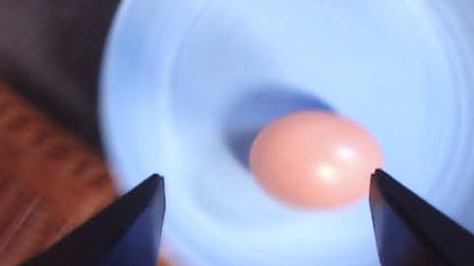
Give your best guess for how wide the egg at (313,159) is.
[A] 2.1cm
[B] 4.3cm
[B]
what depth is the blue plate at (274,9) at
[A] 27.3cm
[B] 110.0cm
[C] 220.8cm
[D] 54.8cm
[A]
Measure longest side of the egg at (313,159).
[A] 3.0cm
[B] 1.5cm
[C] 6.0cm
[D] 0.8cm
[C]
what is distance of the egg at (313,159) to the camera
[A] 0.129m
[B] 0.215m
[B]
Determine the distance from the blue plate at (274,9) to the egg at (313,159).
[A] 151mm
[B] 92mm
[B]
